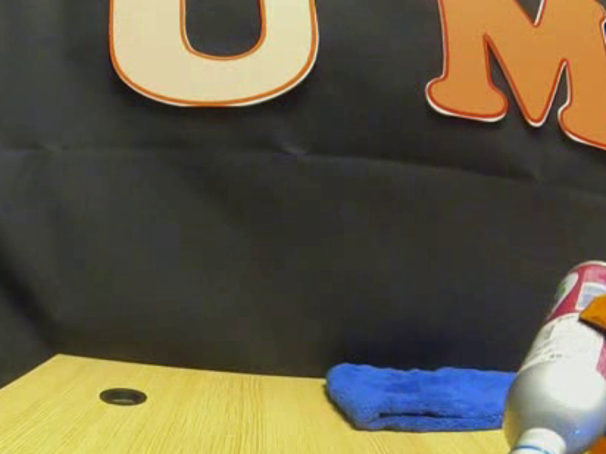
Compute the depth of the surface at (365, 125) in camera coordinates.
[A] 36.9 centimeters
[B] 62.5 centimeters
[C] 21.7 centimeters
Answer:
B
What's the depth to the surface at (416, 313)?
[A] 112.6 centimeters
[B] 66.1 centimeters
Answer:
B
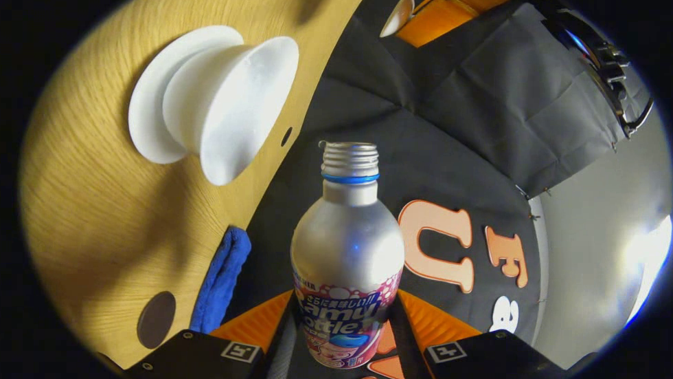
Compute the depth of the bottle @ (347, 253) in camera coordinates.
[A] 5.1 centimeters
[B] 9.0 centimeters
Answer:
B
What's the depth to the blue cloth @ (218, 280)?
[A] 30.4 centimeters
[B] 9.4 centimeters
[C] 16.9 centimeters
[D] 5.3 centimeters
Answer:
A
